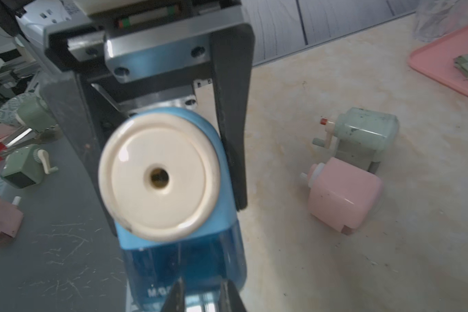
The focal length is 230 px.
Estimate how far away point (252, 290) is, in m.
0.301
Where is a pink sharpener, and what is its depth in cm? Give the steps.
Pixel: (347, 189)
Opposite edges: (319, 219), (353, 166)
Size in pixels = sqrt((353 - 319)**2 + (219 - 166)**2) = 63 px
Actual size ~ 8.1 cm
Distance = focal length * actual size / size in pixels = 230 * 8.1 / 63 = 29.6 cm
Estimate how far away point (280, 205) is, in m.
0.357
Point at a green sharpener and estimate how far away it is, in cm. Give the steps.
Pixel: (27, 168)
Opposite edges: (15, 150), (36, 183)
Size in pixels = sqrt((36 - 15)**2 + (183 - 150)**2) = 39 px
Actual size ~ 8.9 cm
Distance = focal length * actual size / size in pixels = 230 * 8.9 / 39 = 52.5 cm
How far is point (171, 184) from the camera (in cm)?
9.4
